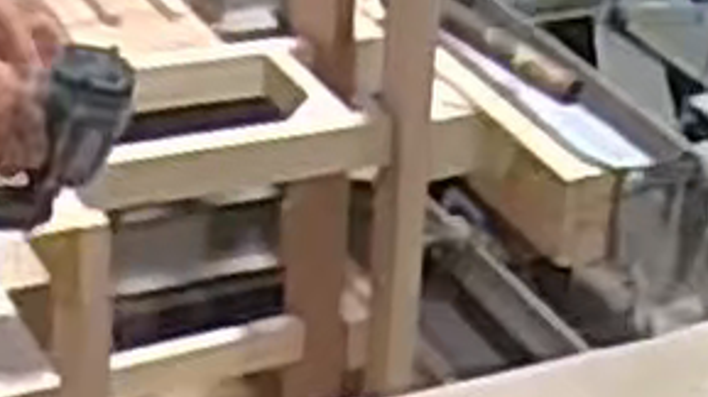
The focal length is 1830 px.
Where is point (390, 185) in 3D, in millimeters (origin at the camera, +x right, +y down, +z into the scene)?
(37, -13, 1825)

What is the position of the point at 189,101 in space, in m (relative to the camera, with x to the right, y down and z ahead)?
(-0.171, -0.101, 1.927)

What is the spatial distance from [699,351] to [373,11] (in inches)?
22.16

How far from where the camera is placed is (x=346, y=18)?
6.149 ft

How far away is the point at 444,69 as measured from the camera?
1.79 metres

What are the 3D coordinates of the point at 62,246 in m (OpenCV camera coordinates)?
(-0.244, 0.040, 1.544)

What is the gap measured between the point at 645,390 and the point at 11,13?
687 mm

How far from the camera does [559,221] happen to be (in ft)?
5.45

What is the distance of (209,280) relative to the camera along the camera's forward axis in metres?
2.44

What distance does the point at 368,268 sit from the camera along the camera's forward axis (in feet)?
6.58

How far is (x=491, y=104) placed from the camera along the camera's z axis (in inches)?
69.75

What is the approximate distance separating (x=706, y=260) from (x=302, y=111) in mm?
429

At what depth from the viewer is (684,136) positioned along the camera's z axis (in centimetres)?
179.9

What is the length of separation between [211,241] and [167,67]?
1.831 ft

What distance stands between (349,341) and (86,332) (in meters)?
0.50

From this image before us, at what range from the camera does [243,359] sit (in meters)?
2.17

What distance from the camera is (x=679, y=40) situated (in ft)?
6.77
